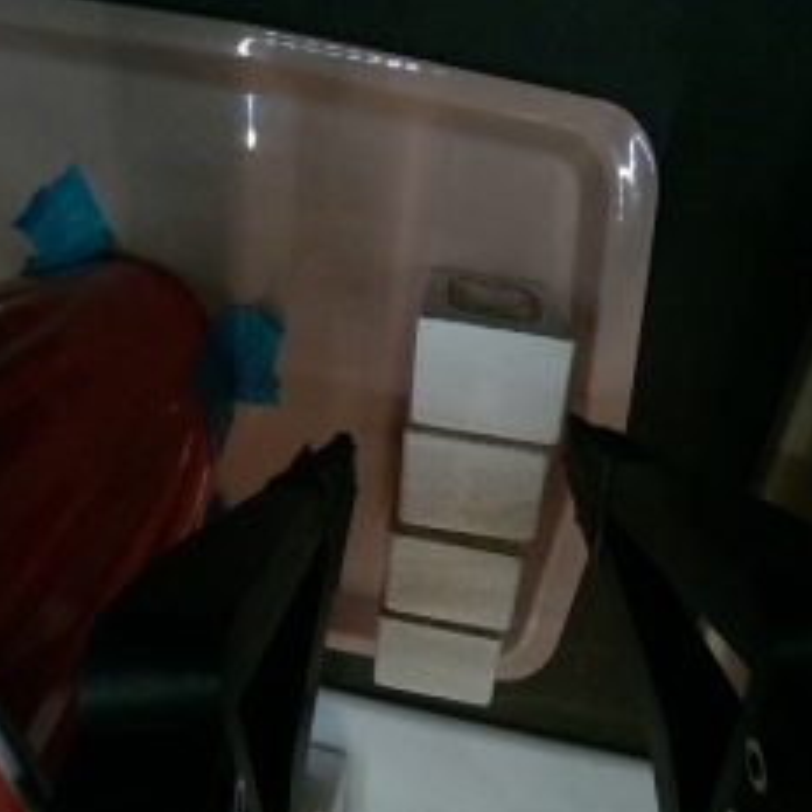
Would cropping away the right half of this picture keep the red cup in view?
yes
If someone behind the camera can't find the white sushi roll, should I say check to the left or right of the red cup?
right
